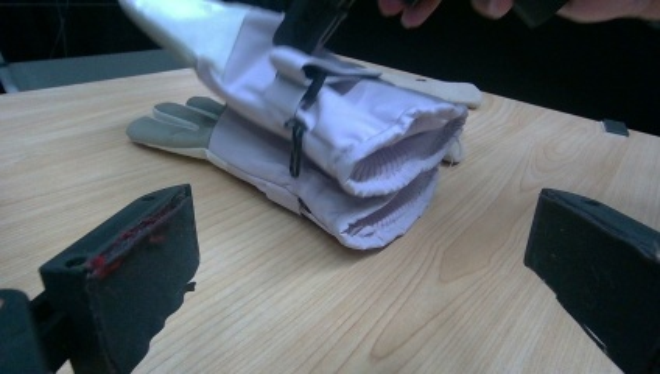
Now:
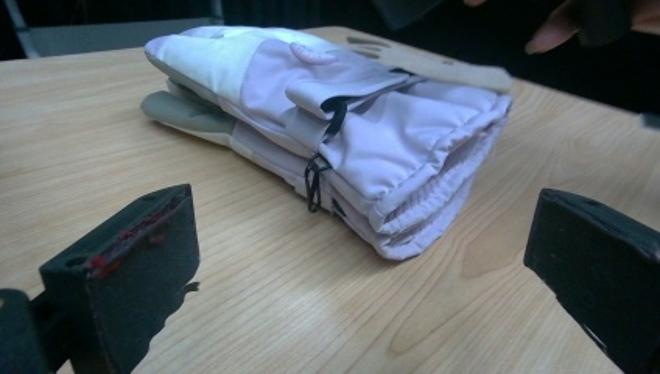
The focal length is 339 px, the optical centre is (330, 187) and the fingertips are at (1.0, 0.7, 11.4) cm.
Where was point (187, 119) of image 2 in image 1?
[168, 137]
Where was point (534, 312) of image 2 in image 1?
[509, 311]
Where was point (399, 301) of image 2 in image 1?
[379, 309]
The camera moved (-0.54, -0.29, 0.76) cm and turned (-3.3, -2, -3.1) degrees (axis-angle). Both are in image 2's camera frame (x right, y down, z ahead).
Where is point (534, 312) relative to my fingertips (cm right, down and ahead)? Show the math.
Same point in image 1: (509, 311)
Lens distortion: small
Corrected for the turn = (509, 311) rotated by (3.3, 2, 3.1) degrees = (514, 301)
Shift in x = 514 - 534 = -20 px
Pixels from centre = 514 - 330 = 184 px
Depth = (focal length × move right - pixels from centre × move ahead) / shift = (339 × (-0.54) - 184 × 0.76) / (-20) = (-183.06 - 139.84) / (-20) = -322.9 / (-20) = 16.1 cm
Right of the camera = (x - centre x) × depth / focal length = (534 - 330) × 16.1 / 339 = 9.7 cm
Down from the camera = (y - centre y) × depth / focal length = (312 - 187) × 16.1 / 339 = 5.9 cm
From the fingertips = (right, down, depth) - fingertips = (9.7, 5.9, 16.1) - (1.0, 0.7, 11.4) = (8.7, 5.2, 4.7) cm
Between the fingers? no
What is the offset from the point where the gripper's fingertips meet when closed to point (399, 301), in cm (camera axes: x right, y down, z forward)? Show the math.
Same point in image 1: (379, 309)
Lens distortion: small
Corrected for the turn = (379, 309) rotated by (3.3, 2, 3.1) degrees = (384, 291)
Shift in x = 384 - 399 = -15 px
Pixels from centre = 384 - 330 = 54 px
Depth = (focal length × move right - pixels from centre × move ahead) / shift = (339 × (-0.54) - 54 × 0.76) / (-15) = (-183.06 - 41.04) / (-15) = -224.1 / (-15) = 14.9 cm
Right of the camera = (x - centre x) × depth / focal length = (399 - 330) × 14.9 / 339 = 3.0 cm
Down from the camera = (y - centre y) × depth / focal length = (301 - 187) × 14.9 / 339 = 5.0 cm
From the fingertips = (right, down, depth) - fingertips = (3.0, 5.0, 14.9) - (1.0, 0.7, 11.4) = (2.0, 4.3, 3.5) cm
Between the fingers? no
